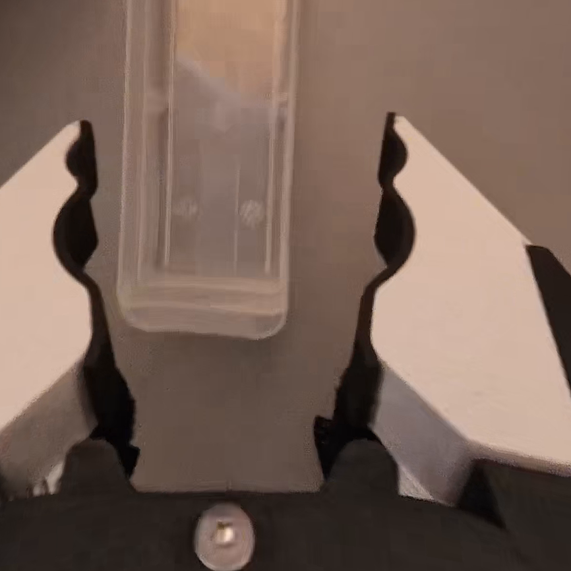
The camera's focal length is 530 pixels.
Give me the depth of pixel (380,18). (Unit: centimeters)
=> 18.9 cm
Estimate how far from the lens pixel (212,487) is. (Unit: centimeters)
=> 23.7 cm
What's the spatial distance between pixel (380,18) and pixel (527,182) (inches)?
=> 3.3 in
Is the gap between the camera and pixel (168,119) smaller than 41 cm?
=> yes
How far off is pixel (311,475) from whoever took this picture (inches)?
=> 9.3 in
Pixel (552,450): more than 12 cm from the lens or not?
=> no
